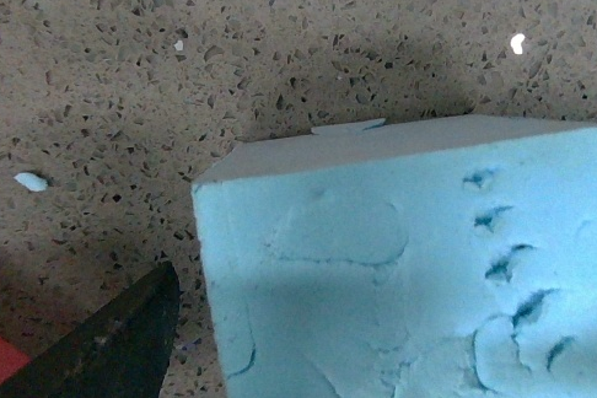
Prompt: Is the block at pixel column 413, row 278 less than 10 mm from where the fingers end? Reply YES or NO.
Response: NO

